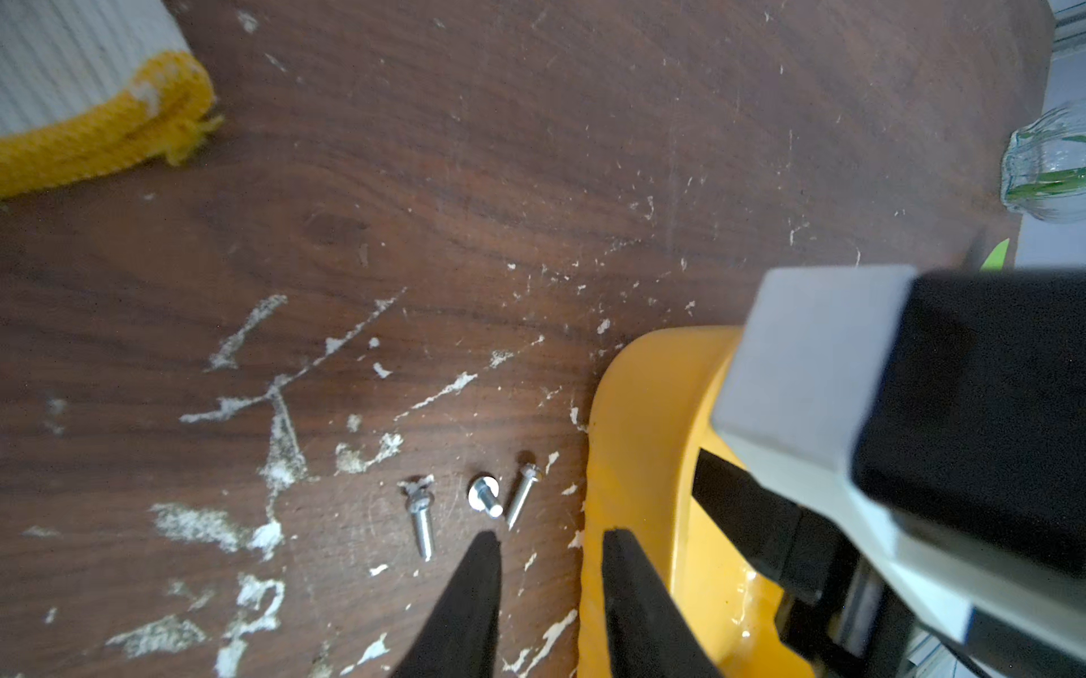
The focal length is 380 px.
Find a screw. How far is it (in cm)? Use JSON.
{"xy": [529, 472], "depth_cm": 15.3}
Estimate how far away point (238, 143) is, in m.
0.103
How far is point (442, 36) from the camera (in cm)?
12.5
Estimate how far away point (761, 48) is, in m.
0.202
